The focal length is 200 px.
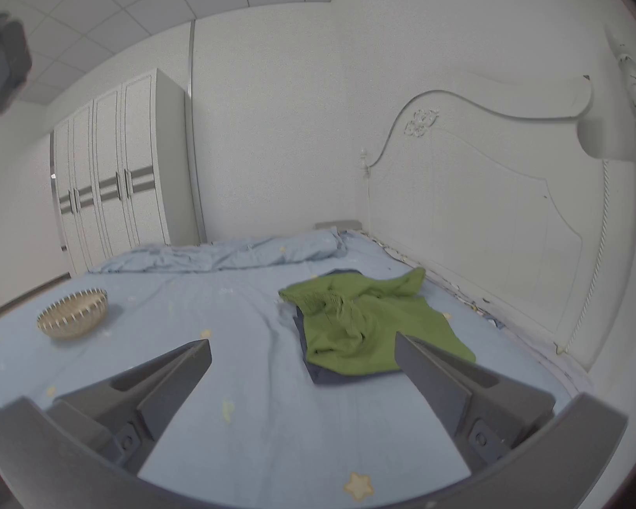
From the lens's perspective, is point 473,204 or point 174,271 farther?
point 174,271

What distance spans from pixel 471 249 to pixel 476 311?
0.568 ft

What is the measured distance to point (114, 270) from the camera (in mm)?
849

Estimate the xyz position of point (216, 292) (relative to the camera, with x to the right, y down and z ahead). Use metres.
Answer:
(-0.357, 0.140, 0.662)

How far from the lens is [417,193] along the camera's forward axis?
748mm

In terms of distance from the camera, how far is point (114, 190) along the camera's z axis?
114.6 centimetres

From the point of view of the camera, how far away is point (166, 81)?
1068 millimetres

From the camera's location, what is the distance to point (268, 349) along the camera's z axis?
405mm

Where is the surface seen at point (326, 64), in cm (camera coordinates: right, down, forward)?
(13.4, -182.9, 149.0)

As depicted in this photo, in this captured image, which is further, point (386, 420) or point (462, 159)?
point (462, 159)

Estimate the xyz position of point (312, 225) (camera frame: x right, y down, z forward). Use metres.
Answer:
(-0.055, -0.273, 1.938)

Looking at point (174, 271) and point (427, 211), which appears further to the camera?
point (174, 271)

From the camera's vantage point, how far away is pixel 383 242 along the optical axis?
1.155m

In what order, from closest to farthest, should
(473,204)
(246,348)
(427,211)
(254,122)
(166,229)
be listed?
(246,348), (473,204), (427,211), (166,229), (254,122)

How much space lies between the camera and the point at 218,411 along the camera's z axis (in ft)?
0.839

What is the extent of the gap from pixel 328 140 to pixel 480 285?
173.6 centimetres

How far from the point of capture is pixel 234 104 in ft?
4.993

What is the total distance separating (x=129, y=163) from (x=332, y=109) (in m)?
1.868

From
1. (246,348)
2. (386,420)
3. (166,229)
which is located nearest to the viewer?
(386,420)

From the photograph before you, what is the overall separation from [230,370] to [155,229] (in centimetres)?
154.5

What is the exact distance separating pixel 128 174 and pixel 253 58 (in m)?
1.601

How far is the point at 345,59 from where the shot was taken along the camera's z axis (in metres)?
1.299

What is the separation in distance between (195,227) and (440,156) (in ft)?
6.602
